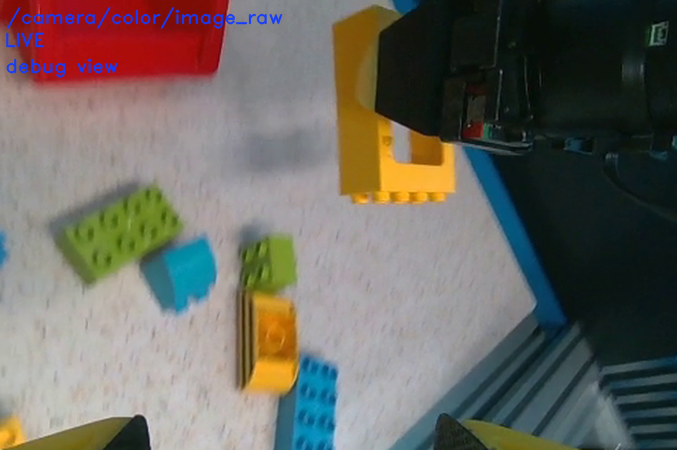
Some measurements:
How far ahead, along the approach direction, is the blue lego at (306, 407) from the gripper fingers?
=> 18.1 cm
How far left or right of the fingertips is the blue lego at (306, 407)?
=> 0.8 cm right
